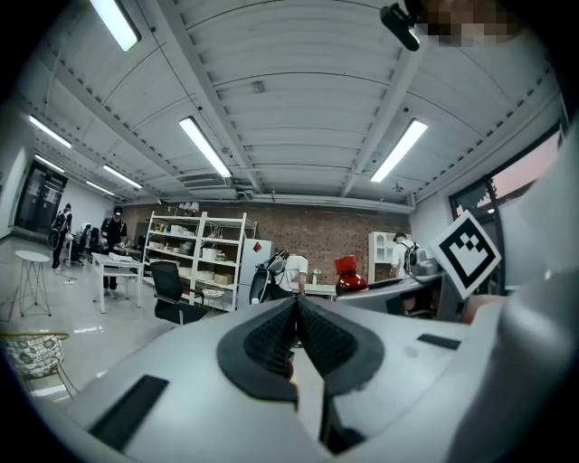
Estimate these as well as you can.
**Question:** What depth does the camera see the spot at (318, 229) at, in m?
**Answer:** 3.055

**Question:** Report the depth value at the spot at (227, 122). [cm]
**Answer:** 143.3

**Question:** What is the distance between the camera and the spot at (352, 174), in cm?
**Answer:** 212.9

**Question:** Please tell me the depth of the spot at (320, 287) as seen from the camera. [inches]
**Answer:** 100.4

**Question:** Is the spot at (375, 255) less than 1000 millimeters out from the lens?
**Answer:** No

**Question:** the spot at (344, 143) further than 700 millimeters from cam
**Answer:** Yes

